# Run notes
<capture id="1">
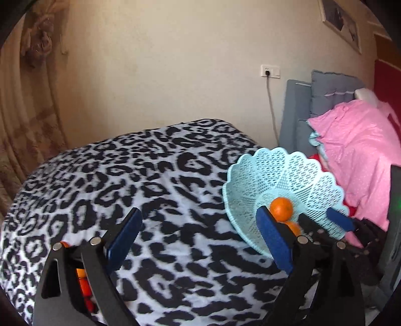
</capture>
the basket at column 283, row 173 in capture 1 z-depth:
27.4 cm
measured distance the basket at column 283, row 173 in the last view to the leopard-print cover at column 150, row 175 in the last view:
26.9 cm
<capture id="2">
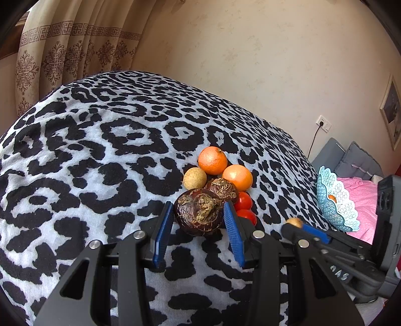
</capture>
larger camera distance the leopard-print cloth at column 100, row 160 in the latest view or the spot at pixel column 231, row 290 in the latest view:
the leopard-print cloth at column 100, row 160 in the latest view
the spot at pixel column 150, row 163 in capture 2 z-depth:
18.0 cm
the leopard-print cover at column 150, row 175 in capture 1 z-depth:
30.6 cm
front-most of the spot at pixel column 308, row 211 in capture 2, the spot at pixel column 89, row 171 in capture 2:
the spot at pixel column 89, row 171 in capture 2
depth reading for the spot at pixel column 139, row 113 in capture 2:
23.7 cm
